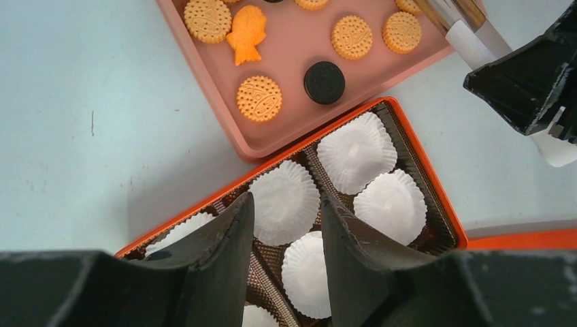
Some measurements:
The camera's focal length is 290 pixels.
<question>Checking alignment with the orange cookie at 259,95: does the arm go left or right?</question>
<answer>left</answer>
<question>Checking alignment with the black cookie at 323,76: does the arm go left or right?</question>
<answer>right</answer>
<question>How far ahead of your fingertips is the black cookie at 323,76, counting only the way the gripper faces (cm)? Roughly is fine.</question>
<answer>20 centimeters</answer>
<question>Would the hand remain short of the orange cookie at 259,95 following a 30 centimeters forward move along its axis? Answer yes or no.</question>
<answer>no</answer>
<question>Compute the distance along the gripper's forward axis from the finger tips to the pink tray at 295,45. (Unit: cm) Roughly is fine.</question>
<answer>23 centimeters</answer>
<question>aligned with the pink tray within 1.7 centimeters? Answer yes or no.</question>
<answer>no</answer>
